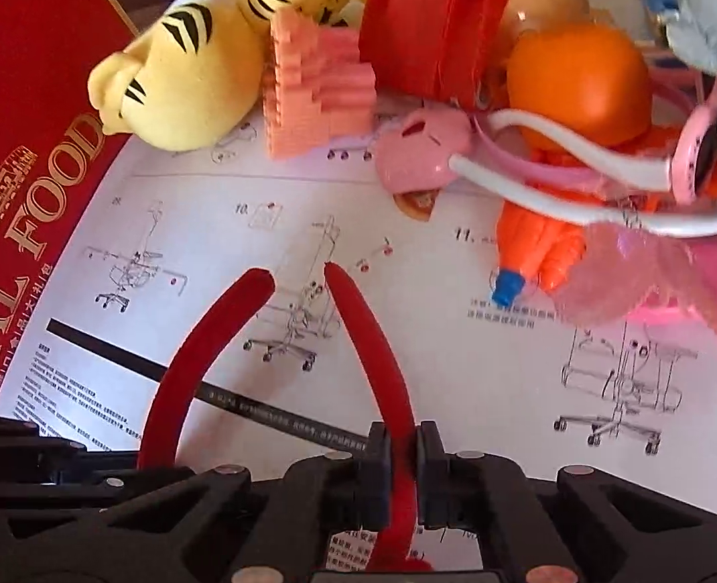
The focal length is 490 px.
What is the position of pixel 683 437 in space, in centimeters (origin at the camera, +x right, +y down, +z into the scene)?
(12.2, 5.5, 15.6)

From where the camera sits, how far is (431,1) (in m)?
0.24

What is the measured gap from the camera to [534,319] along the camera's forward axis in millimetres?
200

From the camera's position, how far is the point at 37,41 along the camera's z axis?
0.28 metres

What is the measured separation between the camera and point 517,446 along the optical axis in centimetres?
17.8

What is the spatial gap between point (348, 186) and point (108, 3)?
0.894 ft

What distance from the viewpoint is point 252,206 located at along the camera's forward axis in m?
0.29

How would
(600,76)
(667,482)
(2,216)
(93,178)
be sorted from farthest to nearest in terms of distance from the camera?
(93,178), (2,216), (600,76), (667,482)

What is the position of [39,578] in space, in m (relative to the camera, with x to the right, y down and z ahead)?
(-0.044, 0.037, 0.049)

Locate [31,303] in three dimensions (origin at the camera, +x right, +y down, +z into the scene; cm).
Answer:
(-25.5, 0.6, 33.0)

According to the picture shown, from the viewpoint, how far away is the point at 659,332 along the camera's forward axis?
17.8 centimetres

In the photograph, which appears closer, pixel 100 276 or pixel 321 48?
pixel 321 48

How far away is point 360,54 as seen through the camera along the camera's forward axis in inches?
11.26

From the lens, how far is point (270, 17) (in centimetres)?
27.5

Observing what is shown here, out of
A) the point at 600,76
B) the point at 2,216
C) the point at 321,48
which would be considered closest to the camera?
the point at 600,76

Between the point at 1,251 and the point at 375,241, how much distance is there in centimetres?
27.7

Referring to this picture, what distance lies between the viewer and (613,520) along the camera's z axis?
0.06 metres

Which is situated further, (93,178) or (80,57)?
(93,178)

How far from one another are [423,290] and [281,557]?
17.2 cm

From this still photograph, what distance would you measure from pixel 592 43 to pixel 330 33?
153 millimetres

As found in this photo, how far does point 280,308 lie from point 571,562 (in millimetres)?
205

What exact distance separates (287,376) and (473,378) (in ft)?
0.28

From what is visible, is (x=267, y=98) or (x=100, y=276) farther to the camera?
(x=100, y=276)
